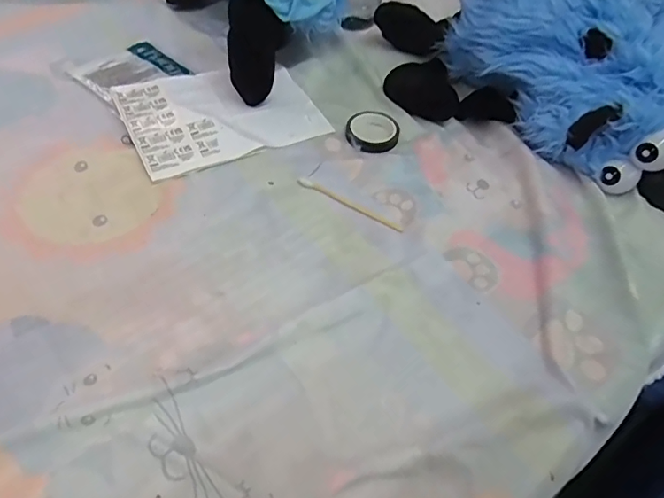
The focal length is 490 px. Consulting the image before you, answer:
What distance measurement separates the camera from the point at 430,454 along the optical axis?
0.281m

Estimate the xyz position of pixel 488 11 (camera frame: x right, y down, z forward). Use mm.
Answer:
(140, -213, 443)

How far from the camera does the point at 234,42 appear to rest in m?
0.433

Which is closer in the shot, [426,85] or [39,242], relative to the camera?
[39,242]

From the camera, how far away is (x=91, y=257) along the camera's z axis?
0.354m

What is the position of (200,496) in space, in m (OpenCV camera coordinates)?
(-0.070, 0.131, 0.262)

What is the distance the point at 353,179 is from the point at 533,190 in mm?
152

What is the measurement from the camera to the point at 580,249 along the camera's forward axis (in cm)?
38.0

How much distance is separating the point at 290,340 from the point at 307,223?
10.3 cm

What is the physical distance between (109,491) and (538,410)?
0.821 ft

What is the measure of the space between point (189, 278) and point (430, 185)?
21.3 cm

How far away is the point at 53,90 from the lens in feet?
1.548

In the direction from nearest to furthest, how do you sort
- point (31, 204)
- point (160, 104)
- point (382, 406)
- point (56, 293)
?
point (382, 406), point (56, 293), point (31, 204), point (160, 104)

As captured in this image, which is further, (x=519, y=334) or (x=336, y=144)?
(x=336, y=144)

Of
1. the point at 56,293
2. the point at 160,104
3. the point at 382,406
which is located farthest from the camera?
the point at 160,104

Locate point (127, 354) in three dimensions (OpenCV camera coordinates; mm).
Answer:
(-128, 66, 309)

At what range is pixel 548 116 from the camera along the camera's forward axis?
41.7 centimetres

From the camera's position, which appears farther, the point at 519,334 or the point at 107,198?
the point at 107,198

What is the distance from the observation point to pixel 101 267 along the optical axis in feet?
1.144

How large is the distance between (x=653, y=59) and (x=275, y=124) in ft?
1.032

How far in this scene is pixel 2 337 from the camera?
31.1 centimetres

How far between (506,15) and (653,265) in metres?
0.243

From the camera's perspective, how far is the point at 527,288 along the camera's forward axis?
1.194 feet
